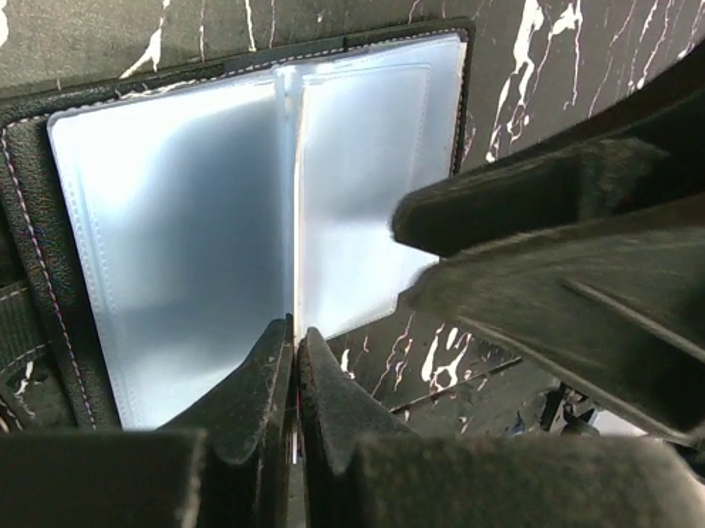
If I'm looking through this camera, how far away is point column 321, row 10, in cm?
Around 15.8 cm.

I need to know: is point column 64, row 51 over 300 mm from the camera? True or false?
False.

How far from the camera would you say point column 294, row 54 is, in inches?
Depth: 6.1 in.

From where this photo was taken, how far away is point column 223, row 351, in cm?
Depth: 16.9 cm.

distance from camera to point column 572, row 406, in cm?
47.6 cm.

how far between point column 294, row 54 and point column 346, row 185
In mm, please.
Around 43 mm, point to point.

